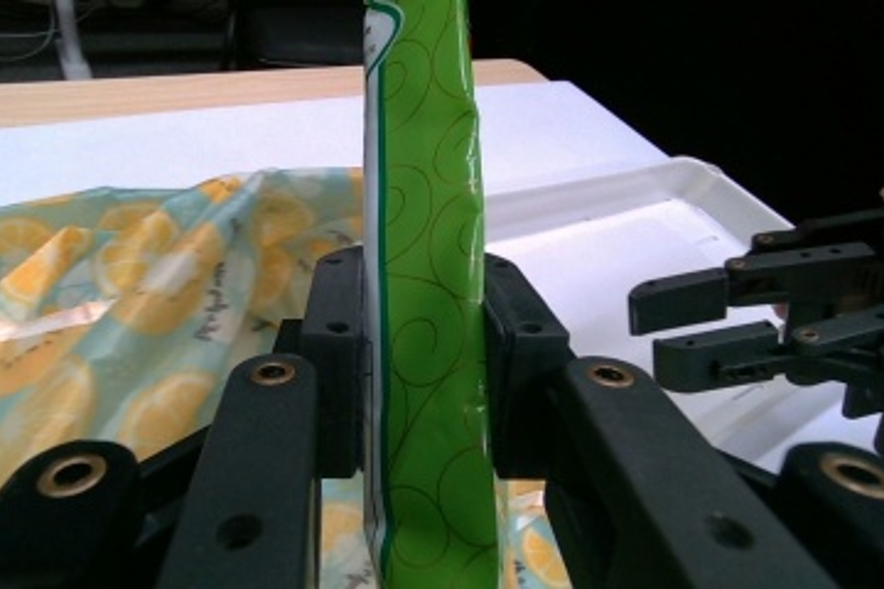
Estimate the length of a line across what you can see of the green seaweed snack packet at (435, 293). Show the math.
True size ≈ 1.9 cm
Opposite edges: (370, 297), (483, 291)
Apparent size = √((483 - 370)² + (297 - 291)²) = 113 px
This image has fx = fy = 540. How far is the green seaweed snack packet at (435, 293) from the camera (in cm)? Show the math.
Depth = focal length × true size / apparent size = 540 × 1.9 / 113 = 9.1 cm
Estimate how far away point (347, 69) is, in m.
0.58
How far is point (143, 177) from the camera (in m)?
0.36
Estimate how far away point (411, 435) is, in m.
0.08
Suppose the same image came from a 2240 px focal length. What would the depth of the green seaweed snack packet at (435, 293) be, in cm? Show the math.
Depth = focal length × true size / apparent size = 2240 × 1.9 / 113 = 37.7 cm
